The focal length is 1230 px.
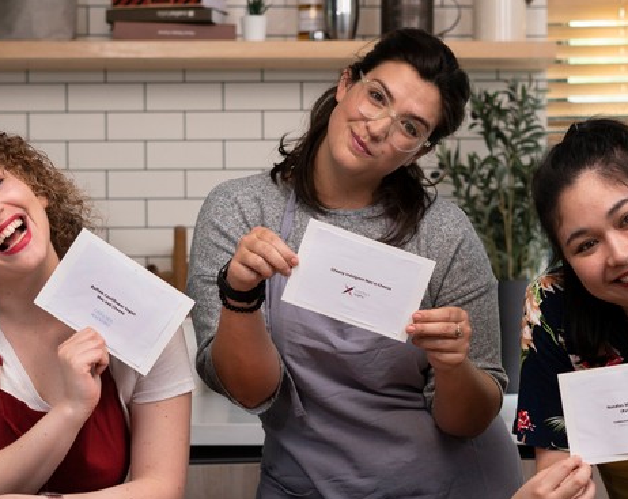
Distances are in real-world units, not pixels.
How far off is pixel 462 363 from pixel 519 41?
69.6 inches

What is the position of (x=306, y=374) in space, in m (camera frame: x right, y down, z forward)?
(-0.01, 0.23, 2.29)

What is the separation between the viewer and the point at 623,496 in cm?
207

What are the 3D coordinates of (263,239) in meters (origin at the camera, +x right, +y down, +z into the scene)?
(-0.08, -0.02, 2.00)

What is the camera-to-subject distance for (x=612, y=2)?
3.96 meters

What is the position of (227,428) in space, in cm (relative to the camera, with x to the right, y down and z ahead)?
(-22, 45, 306)

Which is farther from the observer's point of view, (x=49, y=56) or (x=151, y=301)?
(x=49, y=56)

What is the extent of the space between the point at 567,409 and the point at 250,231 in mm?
657

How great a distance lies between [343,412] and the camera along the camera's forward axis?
2.30 meters

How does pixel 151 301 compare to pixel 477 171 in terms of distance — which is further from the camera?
pixel 477 171

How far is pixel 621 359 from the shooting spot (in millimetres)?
2021

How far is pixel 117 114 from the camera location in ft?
12.7

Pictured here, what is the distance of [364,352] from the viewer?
229 centimetres

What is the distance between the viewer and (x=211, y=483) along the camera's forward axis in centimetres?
307

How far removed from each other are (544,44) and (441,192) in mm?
551

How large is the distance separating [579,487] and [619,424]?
0.11 m

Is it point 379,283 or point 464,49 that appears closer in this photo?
point 379,283

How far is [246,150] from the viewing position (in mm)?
3862

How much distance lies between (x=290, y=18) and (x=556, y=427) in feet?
7.14

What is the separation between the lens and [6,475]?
187cm

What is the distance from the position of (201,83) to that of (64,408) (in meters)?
2.13
